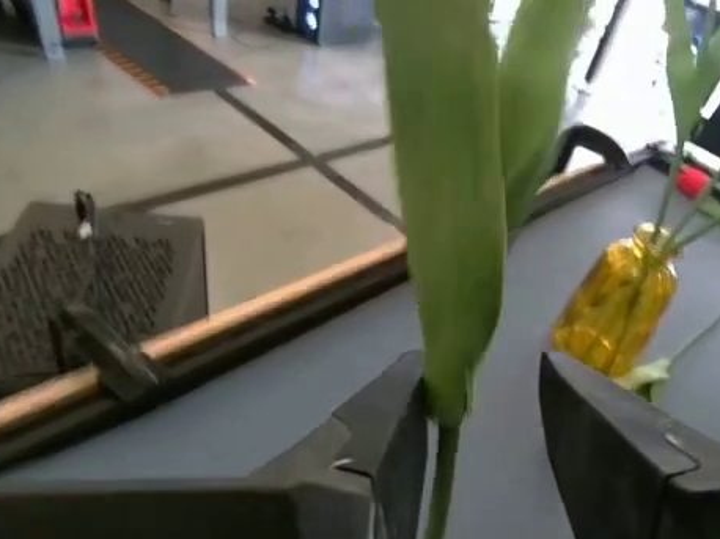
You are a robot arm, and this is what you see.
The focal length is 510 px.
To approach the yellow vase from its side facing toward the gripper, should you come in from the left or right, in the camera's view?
left
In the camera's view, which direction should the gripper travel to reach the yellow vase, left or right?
right
